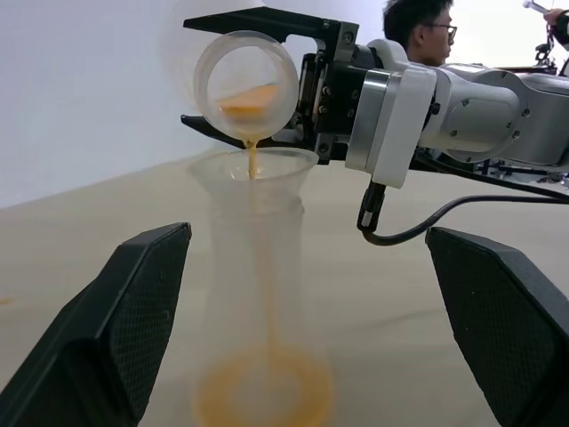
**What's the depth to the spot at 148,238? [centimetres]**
7.9 cm.

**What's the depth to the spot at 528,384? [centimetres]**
6.2 cm.

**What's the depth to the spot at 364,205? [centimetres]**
18.8 cm.

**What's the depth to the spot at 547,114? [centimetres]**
20.4 cm.

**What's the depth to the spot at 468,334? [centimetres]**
7.9 cm.

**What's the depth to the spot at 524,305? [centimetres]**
6.3 cm.

